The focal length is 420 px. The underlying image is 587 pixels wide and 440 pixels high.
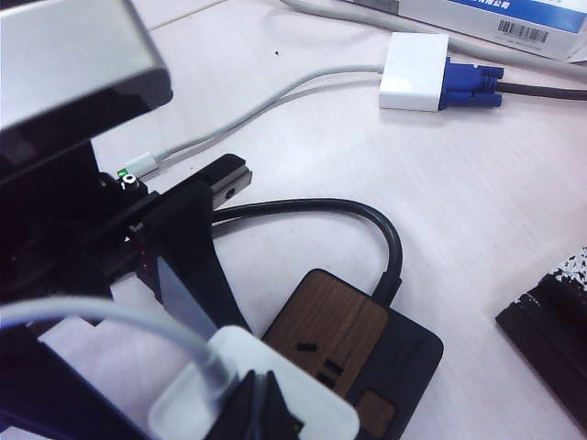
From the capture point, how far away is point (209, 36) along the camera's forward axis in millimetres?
356

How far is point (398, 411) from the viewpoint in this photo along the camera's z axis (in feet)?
0.578

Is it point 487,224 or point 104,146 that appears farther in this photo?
point 104,146

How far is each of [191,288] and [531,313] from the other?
0.487ft

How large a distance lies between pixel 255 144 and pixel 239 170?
4.41 inches

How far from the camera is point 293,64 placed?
0.325 meters

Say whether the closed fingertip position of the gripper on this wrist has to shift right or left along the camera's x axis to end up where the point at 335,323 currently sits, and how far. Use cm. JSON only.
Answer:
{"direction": "right", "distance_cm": 2.6}

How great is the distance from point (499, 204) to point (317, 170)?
11.2 centimetres

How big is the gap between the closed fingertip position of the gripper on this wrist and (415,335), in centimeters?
11.2

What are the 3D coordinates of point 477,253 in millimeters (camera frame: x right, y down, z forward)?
(99, 19, 233)

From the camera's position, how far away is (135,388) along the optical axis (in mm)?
229

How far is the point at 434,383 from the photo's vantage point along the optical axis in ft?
0.677

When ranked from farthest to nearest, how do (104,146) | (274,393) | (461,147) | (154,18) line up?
(154,18) → (104,146) → (461,147) → (274,393)

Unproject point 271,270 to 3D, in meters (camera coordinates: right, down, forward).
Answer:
(-0.017, 0.031, 0.247)

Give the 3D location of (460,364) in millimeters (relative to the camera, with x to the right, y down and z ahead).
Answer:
(80, 72, 208)

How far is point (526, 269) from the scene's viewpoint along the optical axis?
0.738ft

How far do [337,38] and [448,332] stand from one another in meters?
0.235

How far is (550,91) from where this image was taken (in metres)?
0.266

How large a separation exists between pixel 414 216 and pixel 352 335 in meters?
0.091

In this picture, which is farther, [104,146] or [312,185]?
[104,146]

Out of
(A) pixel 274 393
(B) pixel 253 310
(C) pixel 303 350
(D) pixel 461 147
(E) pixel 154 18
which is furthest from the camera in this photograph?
(E) pixel 154 18

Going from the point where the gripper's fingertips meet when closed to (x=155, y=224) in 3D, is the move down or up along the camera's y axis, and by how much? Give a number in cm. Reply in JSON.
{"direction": "up", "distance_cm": 3.5}

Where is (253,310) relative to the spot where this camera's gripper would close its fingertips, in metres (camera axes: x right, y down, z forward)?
(-0.017, 0.015, 0.142)

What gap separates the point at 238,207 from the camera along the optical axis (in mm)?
264

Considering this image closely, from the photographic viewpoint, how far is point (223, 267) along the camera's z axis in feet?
0.833

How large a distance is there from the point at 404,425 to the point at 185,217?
126 mm

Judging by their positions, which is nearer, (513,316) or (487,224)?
(513,316)
